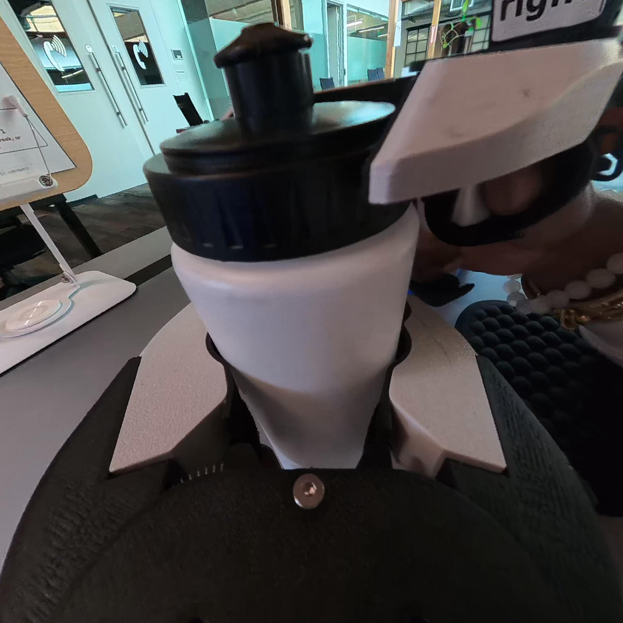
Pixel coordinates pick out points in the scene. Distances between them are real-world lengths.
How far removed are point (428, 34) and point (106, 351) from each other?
7496 millimetres

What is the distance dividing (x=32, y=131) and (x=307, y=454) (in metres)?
0.480

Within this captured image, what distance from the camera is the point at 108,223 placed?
2.894m

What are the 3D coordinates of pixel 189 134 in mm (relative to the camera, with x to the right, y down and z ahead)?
(-27, -40, 59)

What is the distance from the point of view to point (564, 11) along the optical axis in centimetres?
10.6

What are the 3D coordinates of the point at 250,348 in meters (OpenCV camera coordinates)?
(-0.016, 0.010, 0.070)

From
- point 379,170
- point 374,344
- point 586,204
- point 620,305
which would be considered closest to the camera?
point 379,170

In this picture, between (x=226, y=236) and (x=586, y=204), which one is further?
(x=586, y=204)

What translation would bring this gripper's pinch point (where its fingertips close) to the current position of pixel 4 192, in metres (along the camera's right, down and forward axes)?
(-0.337, -0.121, 0.144)

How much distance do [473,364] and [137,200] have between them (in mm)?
4445

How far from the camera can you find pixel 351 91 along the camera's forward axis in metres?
0.097

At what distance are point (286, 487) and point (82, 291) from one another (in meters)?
0.519

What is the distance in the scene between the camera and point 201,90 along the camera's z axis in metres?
4.680

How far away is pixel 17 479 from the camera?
20.7 centimetres

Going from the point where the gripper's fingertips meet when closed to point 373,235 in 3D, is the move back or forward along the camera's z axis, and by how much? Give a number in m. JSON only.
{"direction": "back", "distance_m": 0.085}

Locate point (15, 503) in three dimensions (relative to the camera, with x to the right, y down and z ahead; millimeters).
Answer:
(-220, 143, 194)

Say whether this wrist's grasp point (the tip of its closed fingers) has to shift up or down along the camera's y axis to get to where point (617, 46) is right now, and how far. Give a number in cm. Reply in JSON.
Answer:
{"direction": "up", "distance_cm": 3.8}

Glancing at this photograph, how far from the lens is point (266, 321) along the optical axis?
0.199 feet

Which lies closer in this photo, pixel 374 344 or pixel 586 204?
pixel 374 344

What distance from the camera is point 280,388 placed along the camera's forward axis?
0.079 meters

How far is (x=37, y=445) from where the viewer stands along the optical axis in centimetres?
22.8

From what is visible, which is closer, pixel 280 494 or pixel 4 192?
pixel 280 494

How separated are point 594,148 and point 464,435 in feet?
0.245

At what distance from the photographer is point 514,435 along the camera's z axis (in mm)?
62

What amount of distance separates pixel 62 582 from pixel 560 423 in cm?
25.6

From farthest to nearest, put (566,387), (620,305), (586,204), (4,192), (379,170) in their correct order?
(4,192) → (566,387) → (620,305) → (586,204) → (379,170)

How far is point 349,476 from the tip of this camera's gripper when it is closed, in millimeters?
102
